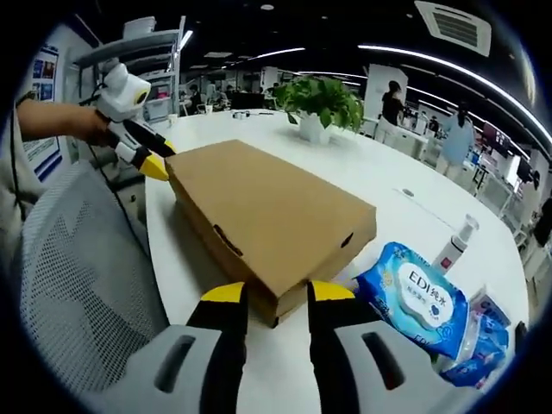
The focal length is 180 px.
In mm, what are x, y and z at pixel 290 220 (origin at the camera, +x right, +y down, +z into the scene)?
(11, 14, 154)

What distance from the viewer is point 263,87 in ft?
18.123

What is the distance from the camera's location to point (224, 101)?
16.401 feet

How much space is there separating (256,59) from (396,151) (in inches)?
261.07

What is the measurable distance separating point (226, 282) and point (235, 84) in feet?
23.119

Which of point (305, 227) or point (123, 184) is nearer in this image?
point (305, 227)

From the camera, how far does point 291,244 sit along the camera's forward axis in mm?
132

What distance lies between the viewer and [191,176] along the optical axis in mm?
210

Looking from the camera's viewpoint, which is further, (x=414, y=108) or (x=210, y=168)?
(x=414, y=108)

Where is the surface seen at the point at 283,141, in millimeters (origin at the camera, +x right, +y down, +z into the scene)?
(25, -251, 698)

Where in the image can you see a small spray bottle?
(455, 243)

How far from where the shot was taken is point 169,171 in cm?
24.0

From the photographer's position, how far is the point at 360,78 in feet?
14.572

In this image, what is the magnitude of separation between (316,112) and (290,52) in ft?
20.021

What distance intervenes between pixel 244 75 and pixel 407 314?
7220mm

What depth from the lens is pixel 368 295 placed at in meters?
0.160

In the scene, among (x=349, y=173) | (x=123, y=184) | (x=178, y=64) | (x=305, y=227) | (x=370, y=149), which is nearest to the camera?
(x=305, y=227)

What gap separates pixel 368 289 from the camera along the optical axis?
160 mm
